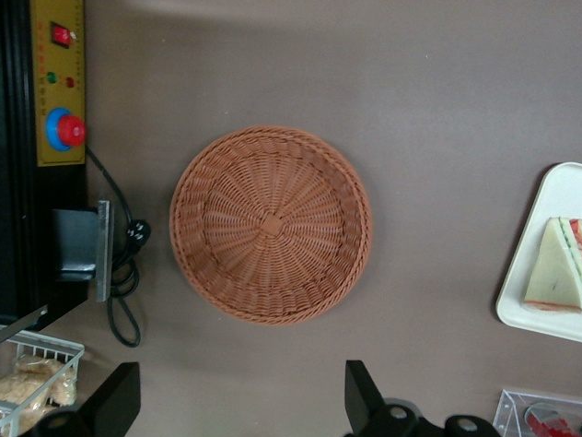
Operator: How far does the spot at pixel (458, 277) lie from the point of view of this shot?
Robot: 56 cm
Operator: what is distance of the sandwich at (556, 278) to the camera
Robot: 50 cm
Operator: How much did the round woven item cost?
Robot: I can't tell its price from the photo.
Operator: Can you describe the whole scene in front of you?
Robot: A round, woven brown basket sits in the middle of a plain grey surface, with a black and yellow machine and its coiled cable on the left. A white tray holding a wedge-shaped sandwich is on the right, and a white wire basket with bagged items is at the lower left. A clear container with a red item is at the lower right, and the black fingers of your gripper show along the bottom edge.
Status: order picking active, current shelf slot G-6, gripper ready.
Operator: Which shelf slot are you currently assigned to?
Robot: Slot G-6.
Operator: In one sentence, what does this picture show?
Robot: It shows a grey surface seen from above with a round woven basket in the middle, a black and yellow machine on the left, and food and containers around the edges.
